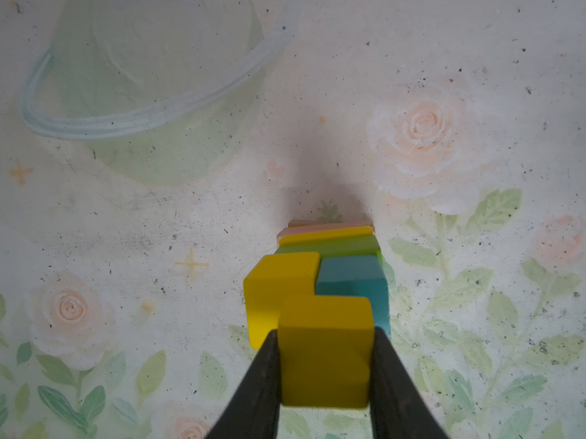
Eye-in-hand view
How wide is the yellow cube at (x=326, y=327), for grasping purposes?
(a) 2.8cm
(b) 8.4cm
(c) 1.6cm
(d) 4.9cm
a
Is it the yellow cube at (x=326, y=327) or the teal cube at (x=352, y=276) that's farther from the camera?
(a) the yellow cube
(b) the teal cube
b
